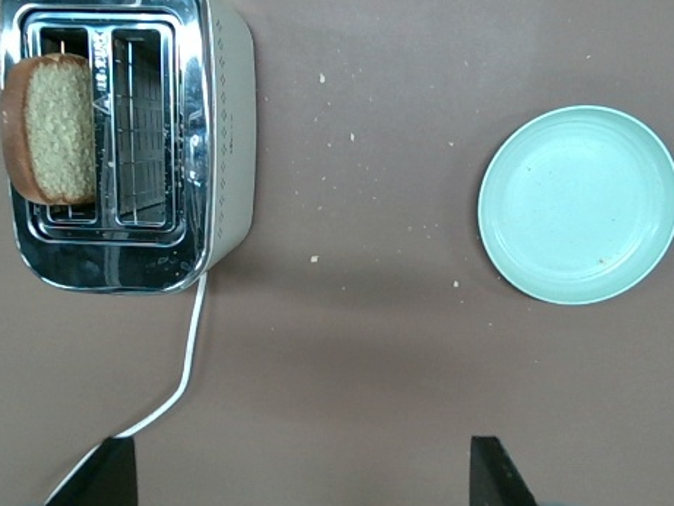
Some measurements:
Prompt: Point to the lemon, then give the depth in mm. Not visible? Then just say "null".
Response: null

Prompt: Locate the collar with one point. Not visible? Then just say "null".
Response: null

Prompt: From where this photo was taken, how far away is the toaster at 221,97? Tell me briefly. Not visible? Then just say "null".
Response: 418 millimetres from the camera.

